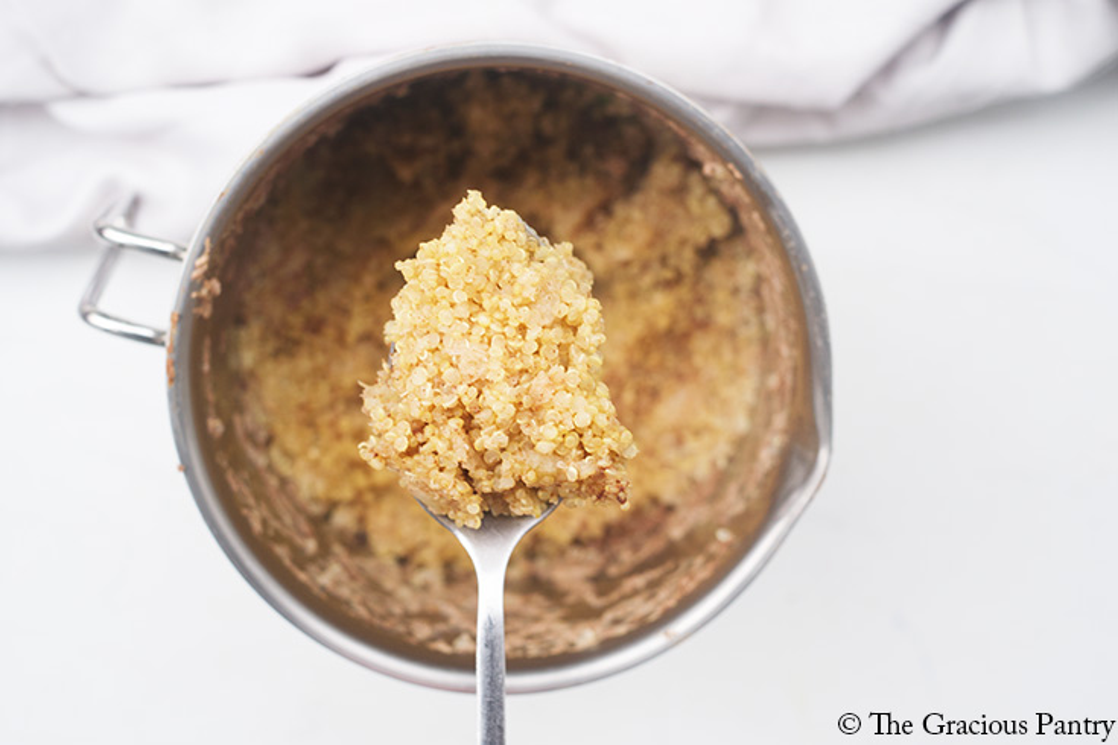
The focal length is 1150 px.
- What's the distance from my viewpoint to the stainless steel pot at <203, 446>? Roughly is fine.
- About 29 centimeters
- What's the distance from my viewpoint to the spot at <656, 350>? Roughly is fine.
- About 34 centimeters
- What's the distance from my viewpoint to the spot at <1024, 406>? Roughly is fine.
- About 35 centimeters
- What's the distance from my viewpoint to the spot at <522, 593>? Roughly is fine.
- About 33 centimeters
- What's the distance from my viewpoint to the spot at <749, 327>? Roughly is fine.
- About 33 centimeters
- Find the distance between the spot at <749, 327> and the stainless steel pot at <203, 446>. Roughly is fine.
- About 15 centimeters
